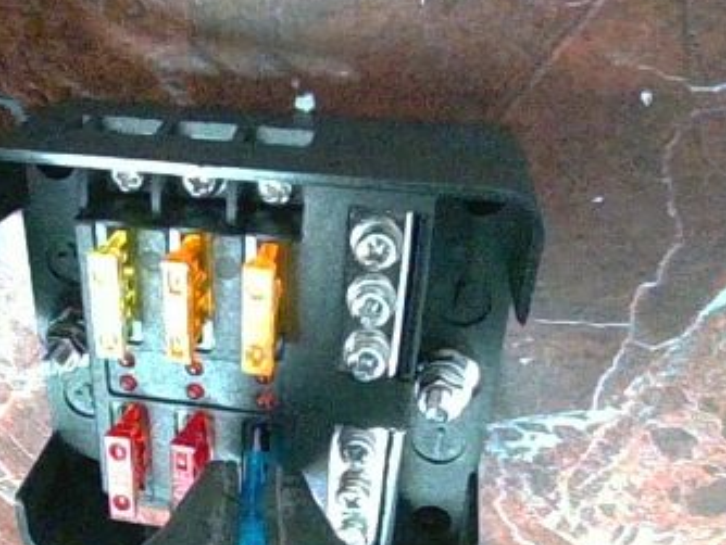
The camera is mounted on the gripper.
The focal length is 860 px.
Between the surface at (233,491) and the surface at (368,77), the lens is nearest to the surface at (233,491).
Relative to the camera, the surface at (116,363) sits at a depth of 5.8 in.
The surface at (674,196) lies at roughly 6.0 in from the camera.
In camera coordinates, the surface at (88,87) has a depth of 6.0 in.
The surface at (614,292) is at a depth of 6.3 in.
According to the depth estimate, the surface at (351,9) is 5.6 in from the camera.
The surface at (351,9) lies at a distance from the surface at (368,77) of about 0.4 in.
